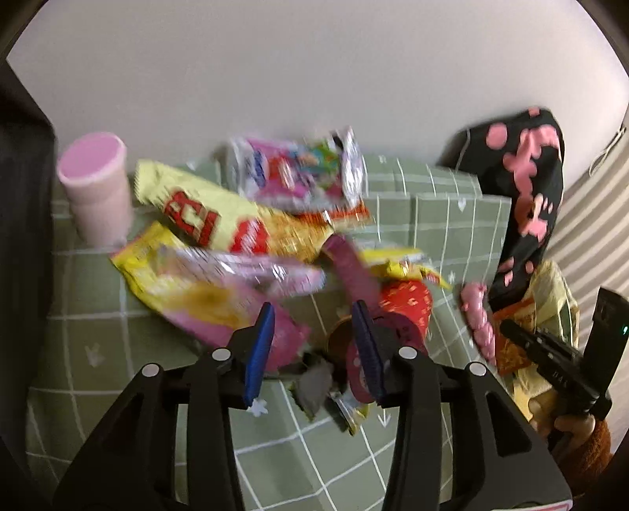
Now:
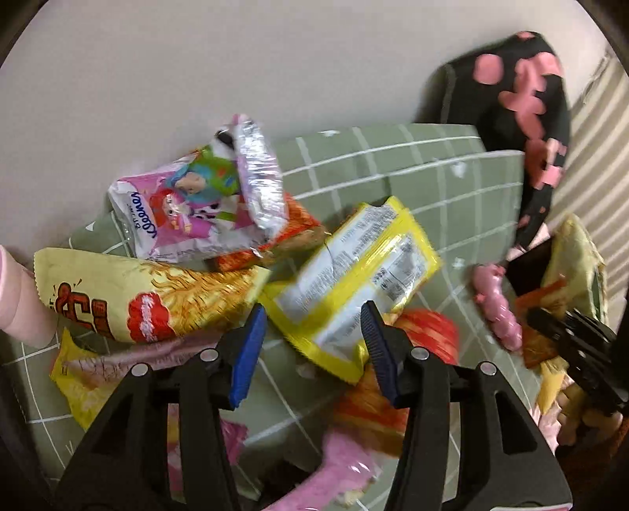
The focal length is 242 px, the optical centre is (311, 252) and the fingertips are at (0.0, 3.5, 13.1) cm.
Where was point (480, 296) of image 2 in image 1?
[466, 306]
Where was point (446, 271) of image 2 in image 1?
[442, 279]
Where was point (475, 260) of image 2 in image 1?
[464, 278]
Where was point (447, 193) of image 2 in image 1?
[452, 222]
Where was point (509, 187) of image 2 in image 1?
[499, 227]
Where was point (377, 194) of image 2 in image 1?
[405, 210]
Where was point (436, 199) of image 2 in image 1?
[444, 224]
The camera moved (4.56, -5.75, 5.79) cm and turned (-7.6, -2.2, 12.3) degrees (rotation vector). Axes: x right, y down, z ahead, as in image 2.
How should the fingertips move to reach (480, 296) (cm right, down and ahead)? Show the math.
In image 1: (466, 306)
Lens distortion: too large to triangulate
Depth ≈ 21.1 cm
Right of the camera ≈ 18.3 cm
Down from the camera ≈ 4.8 cm
Offset = (right, down, depth) − fingertips = (18.3, 4.8, 21.1) − (0.0, 3.5, 13.1) = (18.3, 1.3, 8.0) cm
Between the fingers? no
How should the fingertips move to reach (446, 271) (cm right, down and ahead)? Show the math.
In image 1: (442, 279)
Lens distortion: significant, but it mostly cancels in the depth
Corrected for the turn = (442, 279) rotated by (7.6, 2.2, -12.3) degrees = (454, 217)
Parallax in y = 217 − 271 = -54 px
Pixels from centre = 217 − 252 = -35 px
Depth = (focal length × move down − pixels from centre × move ahead) / parallax = (242 × (-5.75) − (-35) × 5.79) / (-54) = (-1391.5 − (-202.65)) / (-54) = -1188.85 / (-54) = 22.0 cm
Right of the camera ≈ 13.8 cm
Down from the camera ≈ 1.9 cm
Offset = (right, down, depth) − fingertips = (13.8, 1.9, 22.0) − (0.0, 3.5, 13.1) = (13.8, -1.6, 8.9) cm
Between the fingers? no
